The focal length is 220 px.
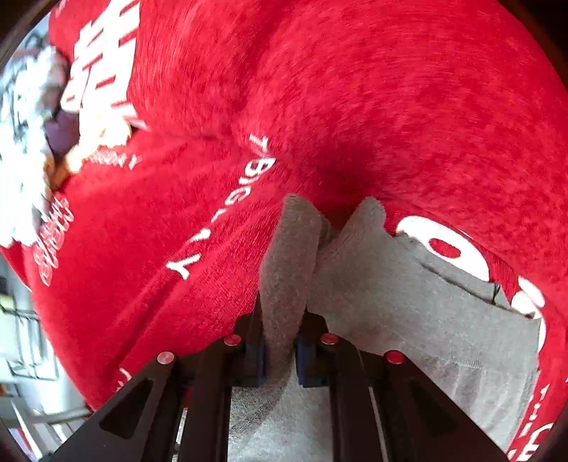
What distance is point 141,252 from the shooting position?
0.227 meters

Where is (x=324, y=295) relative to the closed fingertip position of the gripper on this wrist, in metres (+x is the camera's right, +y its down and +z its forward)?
(0.033, 0.003, 0.029)

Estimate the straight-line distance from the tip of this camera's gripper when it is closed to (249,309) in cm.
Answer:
6.7

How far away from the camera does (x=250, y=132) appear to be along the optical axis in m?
0.224

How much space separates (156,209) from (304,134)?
0.201 metres

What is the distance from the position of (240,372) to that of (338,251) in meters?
0.120

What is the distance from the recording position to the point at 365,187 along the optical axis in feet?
0.663

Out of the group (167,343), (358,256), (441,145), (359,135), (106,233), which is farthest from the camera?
(106,233)

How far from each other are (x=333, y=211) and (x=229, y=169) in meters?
0.146

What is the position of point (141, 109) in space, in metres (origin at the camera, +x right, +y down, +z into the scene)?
(-0.176, -0.170, 0.200)

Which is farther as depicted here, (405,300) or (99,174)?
(99,174)

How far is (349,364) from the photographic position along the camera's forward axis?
0.208ft

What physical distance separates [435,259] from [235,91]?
24.9cm

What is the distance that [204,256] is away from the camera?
219mm

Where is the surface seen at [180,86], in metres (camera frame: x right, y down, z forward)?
(-0.098, -0.156, 0.162)

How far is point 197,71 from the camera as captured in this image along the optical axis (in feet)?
0.470

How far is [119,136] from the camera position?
11.68 inches

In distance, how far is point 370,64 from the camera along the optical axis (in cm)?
9.1

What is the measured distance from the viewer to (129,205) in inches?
9.79

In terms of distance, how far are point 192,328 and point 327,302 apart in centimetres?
13.1

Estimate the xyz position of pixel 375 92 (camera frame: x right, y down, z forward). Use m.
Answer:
(0.062, -0.095, 0.105)

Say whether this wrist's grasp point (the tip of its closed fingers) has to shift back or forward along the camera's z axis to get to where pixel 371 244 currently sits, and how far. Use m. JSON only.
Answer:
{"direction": "forward", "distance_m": 0.042}

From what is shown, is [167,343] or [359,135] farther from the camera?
[167,343]

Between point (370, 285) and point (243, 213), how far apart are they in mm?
144

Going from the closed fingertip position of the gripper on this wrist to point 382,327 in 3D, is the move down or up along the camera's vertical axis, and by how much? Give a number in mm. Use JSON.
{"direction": "down", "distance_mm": 31}

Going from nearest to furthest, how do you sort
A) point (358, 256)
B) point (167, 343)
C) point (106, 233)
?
point (358, 256) < point (167, 343) < point (106, 233)
